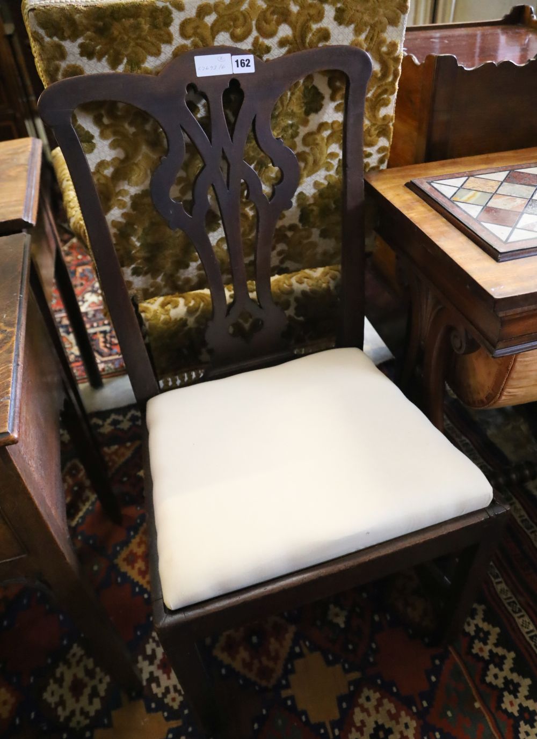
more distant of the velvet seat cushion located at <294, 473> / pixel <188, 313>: Pixel <188, 313>
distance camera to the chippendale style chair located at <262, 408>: 1087 millimetres
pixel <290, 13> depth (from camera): 1022 millimetres
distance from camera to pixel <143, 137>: 1063 millimetres
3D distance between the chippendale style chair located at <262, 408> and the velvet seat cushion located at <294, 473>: 139 millimetres
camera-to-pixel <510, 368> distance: 1030 millimetres
